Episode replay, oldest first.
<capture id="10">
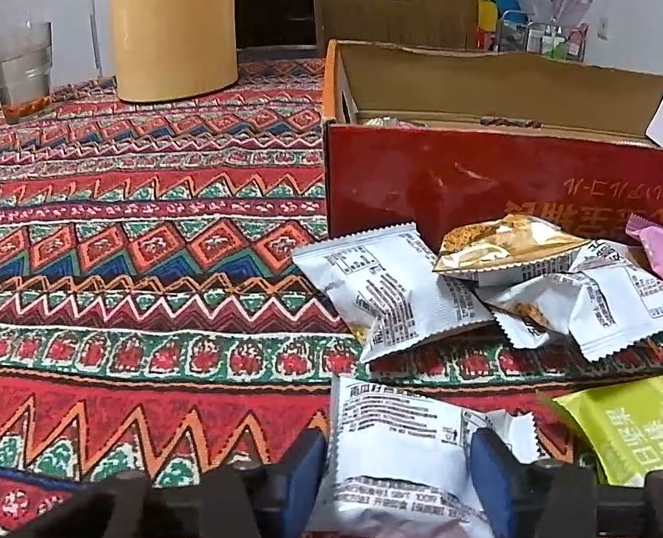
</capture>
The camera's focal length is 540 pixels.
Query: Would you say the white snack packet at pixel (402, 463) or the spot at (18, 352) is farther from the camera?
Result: Farther: the spot at (18, 352)
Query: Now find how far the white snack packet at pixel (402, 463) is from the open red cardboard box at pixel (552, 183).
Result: Straight line: 173 mm.
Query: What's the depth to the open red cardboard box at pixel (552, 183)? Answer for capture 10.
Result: About 244 mm from the camera.
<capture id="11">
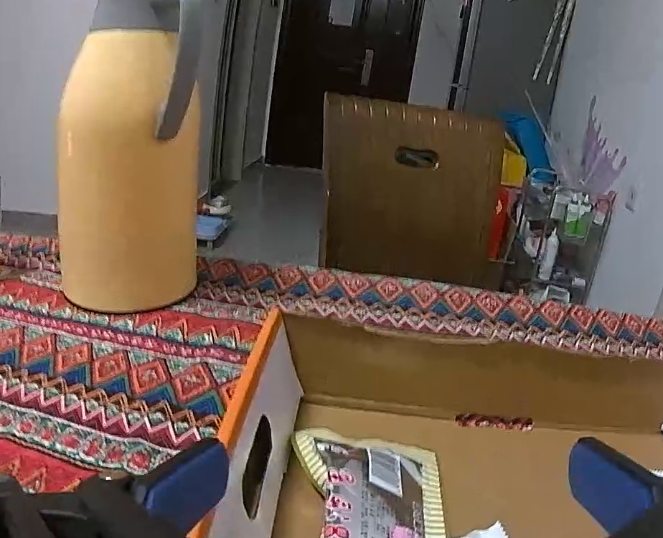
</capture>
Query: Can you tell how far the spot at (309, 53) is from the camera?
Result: 4403 mm.
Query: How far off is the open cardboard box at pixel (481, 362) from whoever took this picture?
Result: The depth is 346 mm.
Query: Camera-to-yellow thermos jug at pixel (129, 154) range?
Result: The yellow thermos jug at pixel (129, 154) sits about 414 mm away.
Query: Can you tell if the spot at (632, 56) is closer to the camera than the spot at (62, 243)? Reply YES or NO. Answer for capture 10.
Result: NO
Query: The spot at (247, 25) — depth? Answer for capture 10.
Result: Approximately 4379 mm.
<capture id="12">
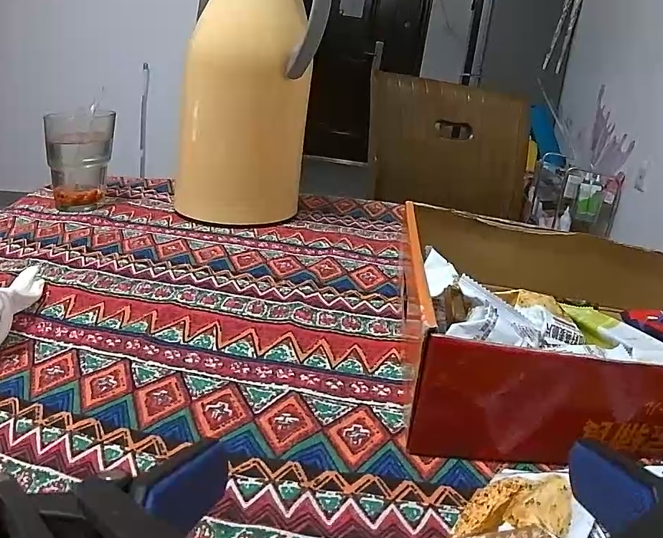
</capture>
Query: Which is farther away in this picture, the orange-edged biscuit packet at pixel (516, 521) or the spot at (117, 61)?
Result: The spot at (117, 61) lies farther out.
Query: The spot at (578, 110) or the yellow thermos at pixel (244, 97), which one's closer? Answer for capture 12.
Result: The yellow thermos at pixel (244, 97) is closer to the camera.
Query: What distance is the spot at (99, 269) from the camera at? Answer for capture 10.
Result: I'd say 267 mm.
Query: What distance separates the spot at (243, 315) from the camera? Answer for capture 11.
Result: It's roughly 479 mm from the lens.
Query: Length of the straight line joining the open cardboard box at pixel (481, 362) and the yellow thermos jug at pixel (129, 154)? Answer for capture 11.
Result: ~317 mm
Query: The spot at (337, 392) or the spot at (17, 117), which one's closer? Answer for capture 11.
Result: The spot at (337, 392), I think.
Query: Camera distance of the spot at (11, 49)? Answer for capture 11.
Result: Maybe 2390 mm.
